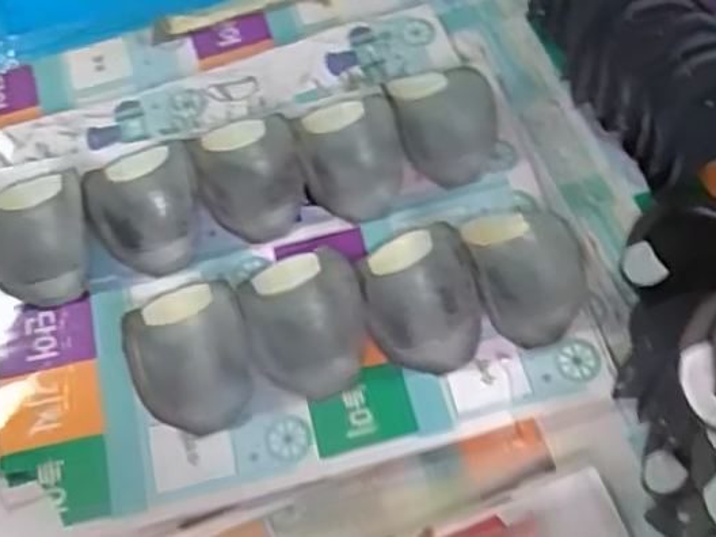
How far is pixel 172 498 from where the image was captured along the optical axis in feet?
2.378

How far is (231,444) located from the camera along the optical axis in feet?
2.422

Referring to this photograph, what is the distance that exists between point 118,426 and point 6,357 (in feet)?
0.431

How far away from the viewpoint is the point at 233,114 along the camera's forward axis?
0.915m

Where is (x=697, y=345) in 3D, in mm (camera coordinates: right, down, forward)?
(243, 55, 602)

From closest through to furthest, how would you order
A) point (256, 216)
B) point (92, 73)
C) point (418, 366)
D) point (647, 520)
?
1. point (647, 520)
2. point (418, 366)
3. point (256, 216)
4. point (92, 73)

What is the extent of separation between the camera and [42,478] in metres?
0.738

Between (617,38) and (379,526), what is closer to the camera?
(379,526)

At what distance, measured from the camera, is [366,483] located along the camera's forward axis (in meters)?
0.728

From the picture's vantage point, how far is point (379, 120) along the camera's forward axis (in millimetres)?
856

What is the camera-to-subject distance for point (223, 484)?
2.385 ft

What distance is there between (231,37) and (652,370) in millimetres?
606

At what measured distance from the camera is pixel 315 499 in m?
0.720

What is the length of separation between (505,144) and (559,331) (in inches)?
8.24

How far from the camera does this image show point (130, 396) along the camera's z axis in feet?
2.492

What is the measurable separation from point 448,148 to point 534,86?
0.484 feet

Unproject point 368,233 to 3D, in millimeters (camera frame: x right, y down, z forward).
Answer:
(10, -34, 845)

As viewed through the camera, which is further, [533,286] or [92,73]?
[92,73]

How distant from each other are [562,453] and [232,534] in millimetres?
284

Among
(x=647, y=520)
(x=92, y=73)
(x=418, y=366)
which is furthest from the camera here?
(x=92, y=73)

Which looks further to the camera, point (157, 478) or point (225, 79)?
point (225, 79)

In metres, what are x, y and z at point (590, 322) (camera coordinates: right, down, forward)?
(0.214, 0.049, 0.779)

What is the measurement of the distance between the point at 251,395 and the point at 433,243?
21.2 centimetres
